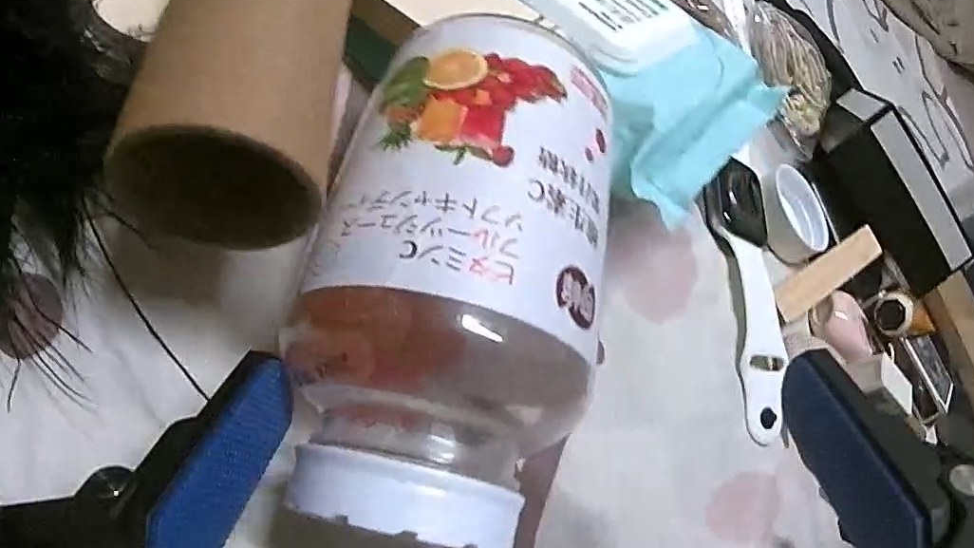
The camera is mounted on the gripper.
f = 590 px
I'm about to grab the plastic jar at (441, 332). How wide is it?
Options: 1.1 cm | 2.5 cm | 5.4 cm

5.4 cm

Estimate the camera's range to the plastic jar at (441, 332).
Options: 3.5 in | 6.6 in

3.5 in

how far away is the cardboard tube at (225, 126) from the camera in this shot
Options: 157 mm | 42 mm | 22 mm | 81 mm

81 mm

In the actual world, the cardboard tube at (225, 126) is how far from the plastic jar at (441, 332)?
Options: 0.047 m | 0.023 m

0.047 m

